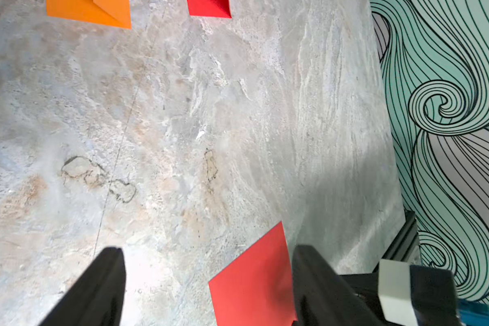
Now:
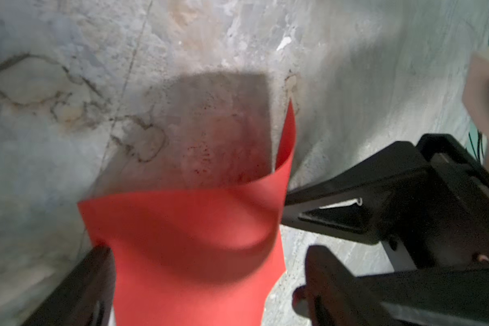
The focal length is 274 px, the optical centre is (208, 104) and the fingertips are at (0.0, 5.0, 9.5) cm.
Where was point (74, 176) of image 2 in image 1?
[92, 210]
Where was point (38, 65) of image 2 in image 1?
[79, 160]
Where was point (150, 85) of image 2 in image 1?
[127, 164]
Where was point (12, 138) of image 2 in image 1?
[68, 192]
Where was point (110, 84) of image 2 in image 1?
[108, 165]
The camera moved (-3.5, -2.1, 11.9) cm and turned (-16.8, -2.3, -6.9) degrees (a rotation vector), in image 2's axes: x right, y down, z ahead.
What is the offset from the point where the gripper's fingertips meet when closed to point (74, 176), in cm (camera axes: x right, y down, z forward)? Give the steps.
Same point in image 1: (92, 210)
Lens distortion: small, but non-square pixels can throw off triangulation
Depth by eye ≈ 8.8 cm
Right of the camera = (x - centre x) × depth / focal length = (74 - 208) × 8.8 / 274 = -4.3 cm
Down from the camera = (y - centre y) × depth / focal length = (176 - 104) × 8.8 / 274 = 2.3 cm
Offset = (right, down, depth) - fingertips = (-4.3, 2.3, 8.8) - (0.0, 5.0, 9.5) = (-4.3, -2.7, -0.7) cm
Would the fingertips close on that exact spot? no
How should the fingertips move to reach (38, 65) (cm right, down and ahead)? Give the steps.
Same point in image 1: (79, 160)
Lens distortion: small
Without the rotation = (79, 160) rotated by (16.8, 2.3, 6.9) degrees = (92, 64)
Shift in x = 92 - 38 = 54 px
Pixels from centre = 92 - 208 = -116 px
Depth = (focal length × move right - pixels from centre × move ahead) / shift = (274 × (-3.5) - (-116) × 11.9) / 54 = (-959 - (-1380.4)) / 54 = 421.4 / 54 = 7.8 cm
Right of the camera = (x - centre x) × depth / focal length = (38 - 208) × 7.8 / 274 = -4.8 cm
Down from the camera = (y - centre y) × depth / focal length = (65 - 104) × 7.8 / 274 = -1.1 cm
Offset = (right, down, depth) - fingertips = (-4.8, -1.1, 7.8) - (0.0, 5.0, 9.5) = (-4.8, -6.1, -1.7) cm
Would the fingertips close on that exact spot? no
